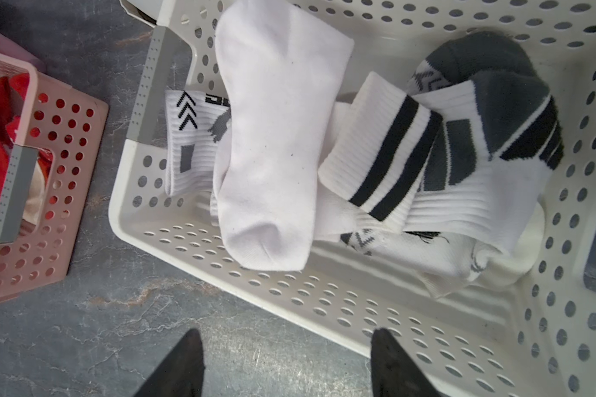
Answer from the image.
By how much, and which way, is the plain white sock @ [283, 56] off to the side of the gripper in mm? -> Something like 2 mm left.
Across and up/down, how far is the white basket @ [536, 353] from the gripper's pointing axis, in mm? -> Go 146 mm right and 71 mm down.
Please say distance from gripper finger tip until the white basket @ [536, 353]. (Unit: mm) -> About 169 mm from the white basket.
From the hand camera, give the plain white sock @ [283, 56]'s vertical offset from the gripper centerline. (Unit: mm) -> Estimate: 70 mm up.
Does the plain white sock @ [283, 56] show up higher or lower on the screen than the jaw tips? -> In the image, the plain white sock @ [283, 56] appears higher than the jaw tips.
